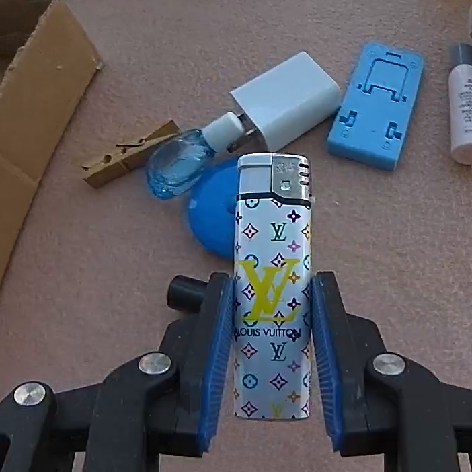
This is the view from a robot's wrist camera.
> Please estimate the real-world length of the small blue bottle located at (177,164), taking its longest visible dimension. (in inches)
about 2.2 inches
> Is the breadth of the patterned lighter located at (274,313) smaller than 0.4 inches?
no
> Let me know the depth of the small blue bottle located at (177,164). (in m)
about 0.199 metres
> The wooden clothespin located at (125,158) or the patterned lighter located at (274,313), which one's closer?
the patterned lighter
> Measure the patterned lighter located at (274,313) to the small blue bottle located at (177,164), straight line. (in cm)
about 11.0 centimetres
